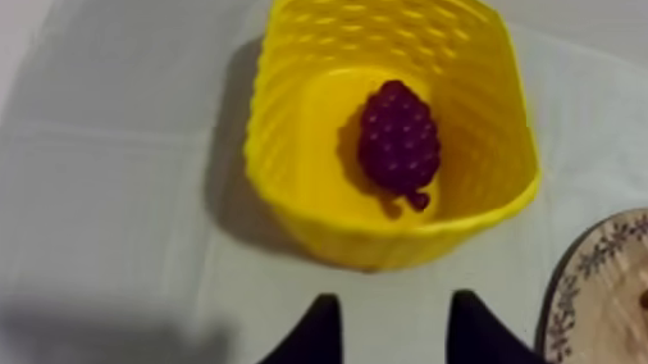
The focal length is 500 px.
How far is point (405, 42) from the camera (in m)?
0.45
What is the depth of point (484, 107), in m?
0.40
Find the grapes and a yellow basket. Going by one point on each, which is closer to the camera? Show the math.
Grapes: at (398, 137), depth ~ 40.0 cm
Yellow basket: at (336, 239), depth ~ 30.6 cm
Depths: 30.6 < 40.0
Closer: yellow basket
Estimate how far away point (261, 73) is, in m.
0.32
